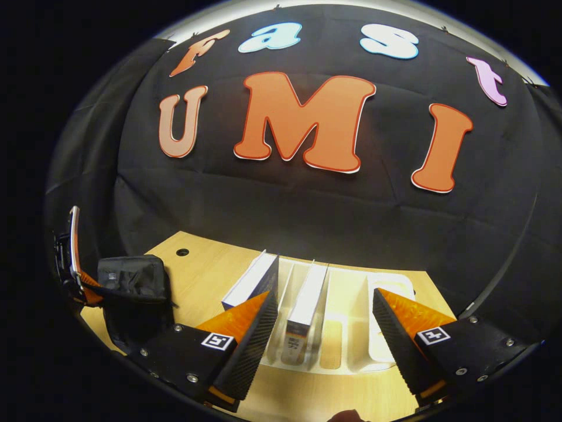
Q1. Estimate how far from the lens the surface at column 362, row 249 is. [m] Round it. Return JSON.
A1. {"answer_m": 0.57}

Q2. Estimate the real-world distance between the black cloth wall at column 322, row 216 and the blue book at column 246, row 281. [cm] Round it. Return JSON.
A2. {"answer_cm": 37}

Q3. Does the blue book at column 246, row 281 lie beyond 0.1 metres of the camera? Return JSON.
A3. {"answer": true}

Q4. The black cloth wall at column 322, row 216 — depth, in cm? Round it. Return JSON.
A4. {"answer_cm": 55}

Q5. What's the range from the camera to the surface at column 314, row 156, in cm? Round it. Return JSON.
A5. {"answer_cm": 47}

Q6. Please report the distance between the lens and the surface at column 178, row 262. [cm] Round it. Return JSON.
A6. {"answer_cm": 61}

